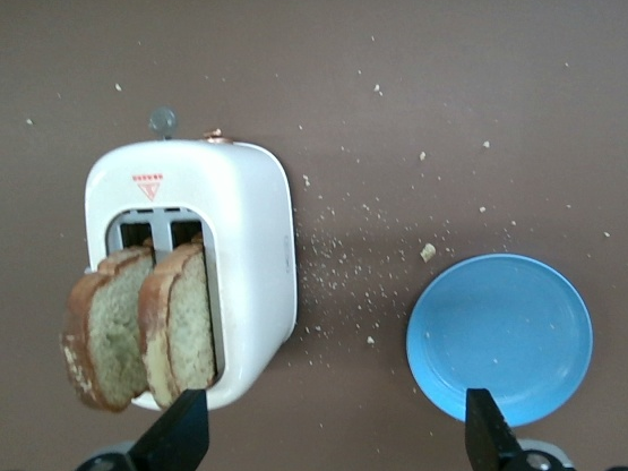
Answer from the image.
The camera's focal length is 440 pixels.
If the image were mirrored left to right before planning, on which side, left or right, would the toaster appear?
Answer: Right
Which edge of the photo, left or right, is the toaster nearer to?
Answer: Left
